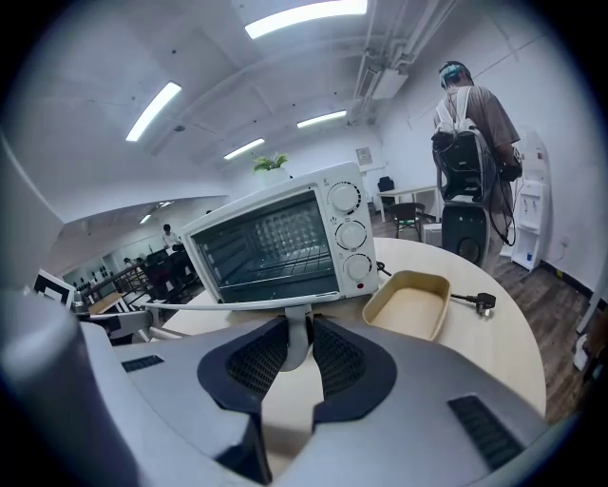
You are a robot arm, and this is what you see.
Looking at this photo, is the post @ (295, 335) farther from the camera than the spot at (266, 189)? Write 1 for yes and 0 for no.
0
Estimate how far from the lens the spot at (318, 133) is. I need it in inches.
Approx. 149.2in
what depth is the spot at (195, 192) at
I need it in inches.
Approx. 134.3in
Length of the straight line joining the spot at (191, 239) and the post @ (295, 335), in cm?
Approx. 34.7cm
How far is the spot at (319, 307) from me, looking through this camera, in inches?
Approx. 11.9in
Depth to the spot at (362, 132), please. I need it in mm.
Approx. 3618mm
